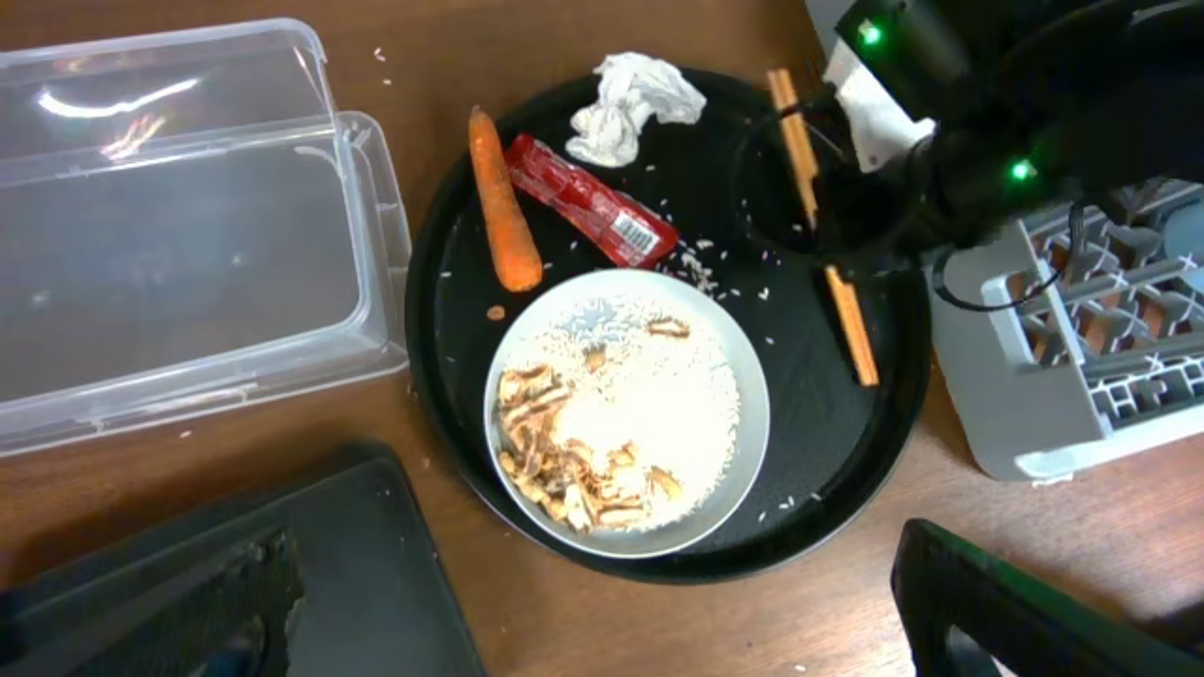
1. Check whether the width of the pale grey bowl at pixel (604, 284) is under 8 cm. True or false?
false
2. If I'm looking through this camera, how far away is the pale grey bowl at pixel (604, 284) in centimeters?
41.7 cm
